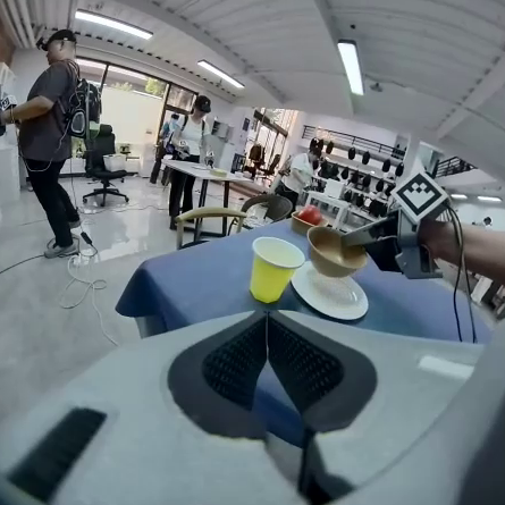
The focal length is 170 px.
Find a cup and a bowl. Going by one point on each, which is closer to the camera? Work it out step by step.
Cup: at (275, 267), depth ~ 20.8 cm
Bowl: at (336, 251), depth ~ 31.7 cm
Comparison: 20.8 < 31.7
Answer: cup
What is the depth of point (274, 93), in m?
3.642
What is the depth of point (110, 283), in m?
0.940
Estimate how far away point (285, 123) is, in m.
5.090
